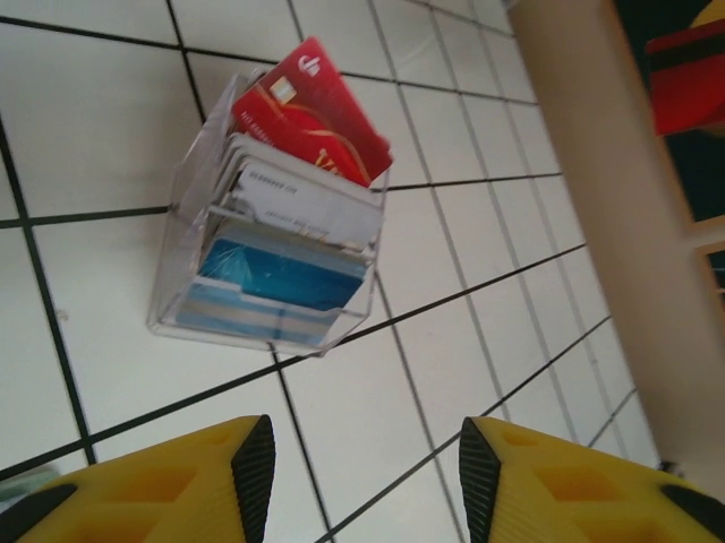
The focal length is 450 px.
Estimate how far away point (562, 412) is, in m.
0.451
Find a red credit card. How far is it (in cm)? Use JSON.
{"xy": [300, 110], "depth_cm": 22.4}
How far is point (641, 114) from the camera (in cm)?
57.6
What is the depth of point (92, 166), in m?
0.220
